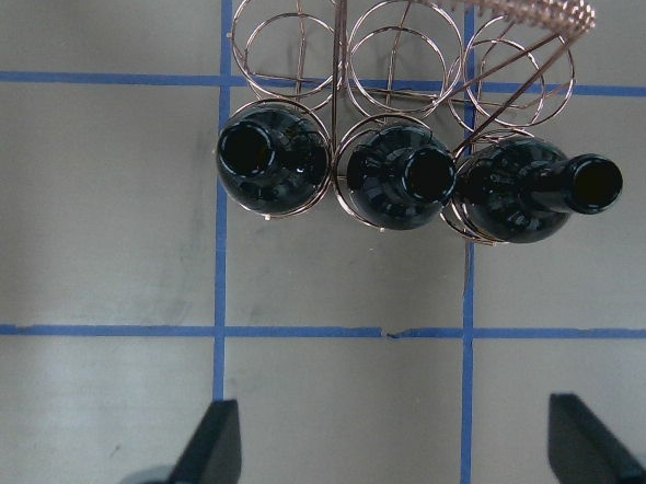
How far left or right of the fingertips is the near-black wine bottle located at column 274, row 163? 4.8 centimeters left
What's the depth to the near-black wine bottle located at column 274, row 163? approx. 23.2 centimeters
To line the tool tip up with the near-black wine bottle located at column 274, row 163, do you move up or down in the image? up
